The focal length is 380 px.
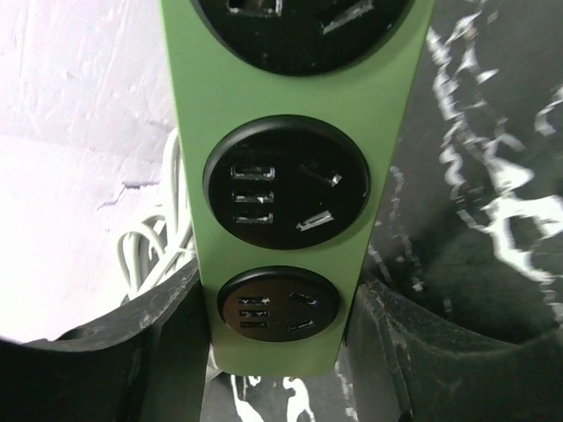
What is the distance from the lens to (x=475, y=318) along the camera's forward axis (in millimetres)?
115

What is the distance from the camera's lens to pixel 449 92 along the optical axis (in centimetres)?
12.8

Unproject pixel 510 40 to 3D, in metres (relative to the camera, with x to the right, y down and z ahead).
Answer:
(0.069, -0.052, 0.113)

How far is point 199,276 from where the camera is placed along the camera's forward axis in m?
0.113

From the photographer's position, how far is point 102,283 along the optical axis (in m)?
0.427

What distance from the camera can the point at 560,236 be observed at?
0.099 meters

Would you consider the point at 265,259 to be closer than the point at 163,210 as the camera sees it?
Yes

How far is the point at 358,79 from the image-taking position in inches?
2.79

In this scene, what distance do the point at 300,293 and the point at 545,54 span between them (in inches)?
3.80

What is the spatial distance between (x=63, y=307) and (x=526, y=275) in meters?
0.476

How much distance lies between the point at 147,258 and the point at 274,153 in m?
0.229

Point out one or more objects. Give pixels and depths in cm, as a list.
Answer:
- strip [292, 79]: 7.1 cm

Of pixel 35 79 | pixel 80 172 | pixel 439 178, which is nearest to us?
pixel 439 178

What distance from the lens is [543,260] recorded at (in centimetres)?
10.2

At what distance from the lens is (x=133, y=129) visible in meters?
0.286

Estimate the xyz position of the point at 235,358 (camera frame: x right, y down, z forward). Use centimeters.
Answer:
(-1.6, 5.2, 13.3)

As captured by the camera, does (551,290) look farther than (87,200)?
No

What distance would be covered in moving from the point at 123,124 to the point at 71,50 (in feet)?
0.209
